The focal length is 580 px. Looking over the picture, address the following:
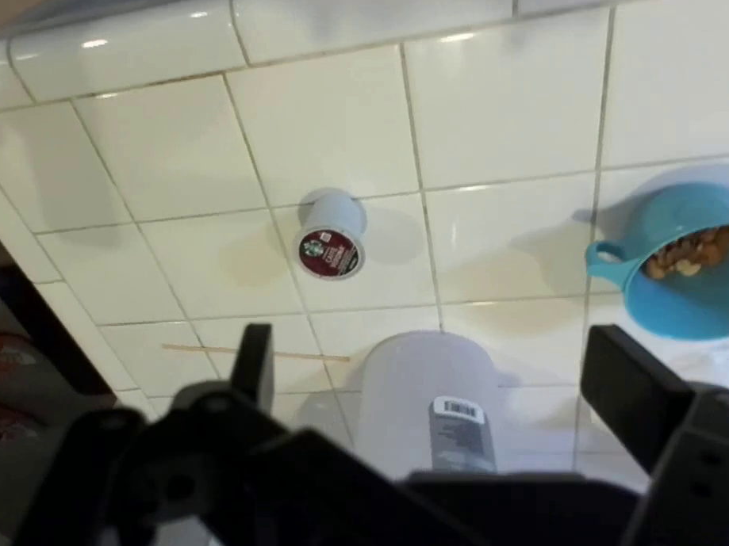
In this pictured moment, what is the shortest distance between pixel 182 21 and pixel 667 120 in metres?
0.295

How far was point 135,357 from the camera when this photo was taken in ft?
1.825

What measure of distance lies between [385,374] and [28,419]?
2.224 metres

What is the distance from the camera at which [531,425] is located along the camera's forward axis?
1.888ft

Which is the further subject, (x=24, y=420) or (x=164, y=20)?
(x=24, y=420)

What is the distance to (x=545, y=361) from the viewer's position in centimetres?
51.1

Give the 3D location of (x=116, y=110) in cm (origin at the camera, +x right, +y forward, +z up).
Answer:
(-16.8, 38.4, 11.0)

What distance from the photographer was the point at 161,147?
399mm

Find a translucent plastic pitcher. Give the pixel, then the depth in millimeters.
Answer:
[404, 396], 447 millimeters

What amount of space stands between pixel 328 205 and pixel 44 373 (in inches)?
78.56

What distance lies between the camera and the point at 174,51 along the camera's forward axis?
355 mm

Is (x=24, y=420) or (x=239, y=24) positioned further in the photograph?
(x=24, y=420)

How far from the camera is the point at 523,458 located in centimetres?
61.5

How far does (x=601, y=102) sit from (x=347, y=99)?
5.90 inches

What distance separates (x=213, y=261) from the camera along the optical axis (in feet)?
1.525

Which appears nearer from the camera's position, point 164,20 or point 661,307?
point 164,20

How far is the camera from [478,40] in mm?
334

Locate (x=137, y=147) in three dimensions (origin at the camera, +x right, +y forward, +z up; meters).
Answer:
(-0.160, 0.401, 0.089)
